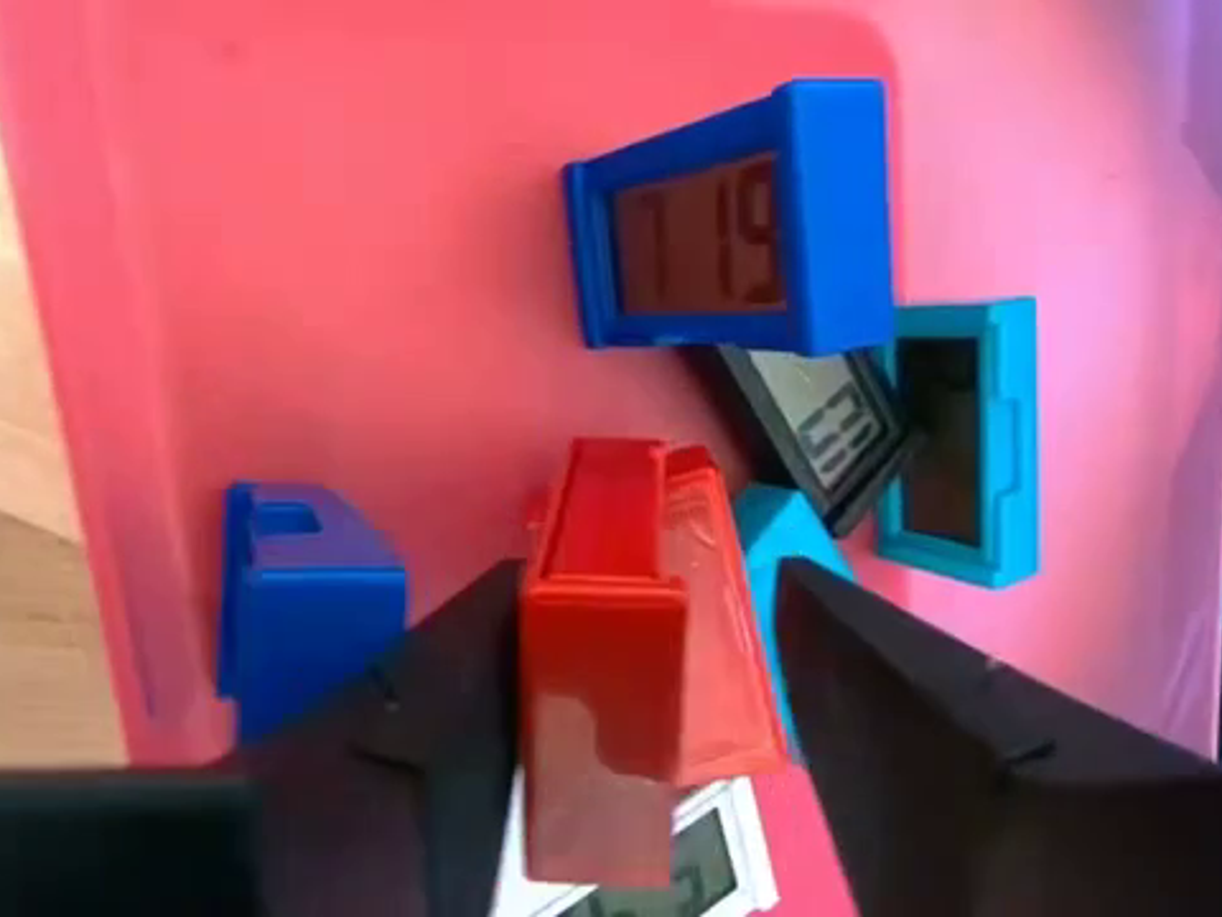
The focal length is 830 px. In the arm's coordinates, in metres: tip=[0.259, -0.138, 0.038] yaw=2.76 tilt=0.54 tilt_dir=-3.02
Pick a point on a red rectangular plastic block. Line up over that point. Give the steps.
Red rectangular plastic block: at (619, 663)
Where the gripper would land: (505, 521)
Error right in the picture ≈ -0.017 m (measured parallel to the ground, though from here the point appears right of the landing spot)
Error up in the picture ≈ 0.000 m
Picture right, in the arm's axes = (cos(yaw), sin(yaw)) = (cos(2.76), sin(2.76)) = (-0.928, 0.372)
Picture up, in the arm's axes = (-sin(yaw), cos(yaw)) = (-0.372, -0.928)
Move = error right · picture right + error up · picture up = -0.017 · (-0.928, 0.372) + 0.000 · (-0.372, -0.928) = (0.016, -0.006) m
New position = tip + move = (0.259, -0.138) + (0.016, -0.006) = (0.275, -0.144) m
Distance to move = √(0.016² + (-0.006)²) = 0.017 m
Lined up before moving (within 0.02 m)? 0.017 < 0.02, so yes
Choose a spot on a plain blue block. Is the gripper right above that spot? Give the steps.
Plain blue block: at (309, 602)
Where the gripper would land: (505, 521)
Error right in the picture ≈ -0.047 m
Error up in the picture ≈ 0.007 m (measured parallel to the ground, though from here the point appears below the landing spot)
Picture right, in the arm's axes = (cos(yaw), sin(yaw)) = (cos(2.76), sin(2.76)) = (-0.928, 0.372)
Picture up, in the arm's axes = (-sin(yaw), cos(yaw)) = (-0.372, -0.928)
Move = error right · picture right + error up · picture up = -0.047 · (-0.928, 0.372) + 0.007 · (-0.372, -0.928) = (0.041, -0.024) m
New position = tip + move = (0.259, -0.138) + (0.041, -0.024) = (0.300, -0.162) m
Distance to move = √(0.041² + (-0.024)²) = 0.048 m
Lined up (within 0.02 m)? 0.048 ≥ 0.02, so no
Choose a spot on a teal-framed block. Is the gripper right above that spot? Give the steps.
Teal-framed block: at (950, 444)
Where the gripper would land: (505, 521)
Error right in the picture ≈ 0.097 m
Error up in the picture ≈ 0.013 m
Picture right, in the arm's axes = (cos(yaw), sin(yaw)) = (cos(2.76), sin(2.76)) = (-0.928, 0.372)
Picture up, in the arm's axes = (-sin(yaw), cos(yaw)) = (-0.372, -0.928)
Move = error right · picture right + error up · picture up = 0.097 · (-0.928, 0.372) + 0.013 · (-0.372, -0.928) = (-0.095, 0.024) m
New position = tip + move = (0.259, -0.138) + (-0.095, 0.024) = (0.164, -0.114) m
Distance to move = √((-0.095)² + 0.024²) = 0.098 m
Lined up (within 0.02 m)? 0.098 ≥ 0.02, so no
